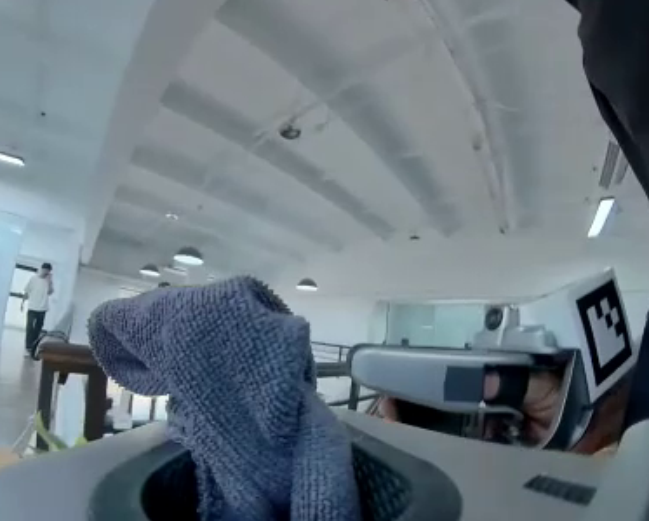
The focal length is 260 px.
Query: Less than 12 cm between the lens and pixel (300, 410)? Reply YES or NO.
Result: YES.
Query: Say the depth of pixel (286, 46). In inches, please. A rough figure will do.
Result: Approximately 74 in.
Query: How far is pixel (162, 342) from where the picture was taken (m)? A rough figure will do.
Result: 0.07 m or so.
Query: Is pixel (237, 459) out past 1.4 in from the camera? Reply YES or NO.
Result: YES.
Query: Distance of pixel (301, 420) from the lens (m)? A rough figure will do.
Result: Around 0.07 m.
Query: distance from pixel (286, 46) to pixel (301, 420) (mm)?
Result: It comes to 2602 mm.
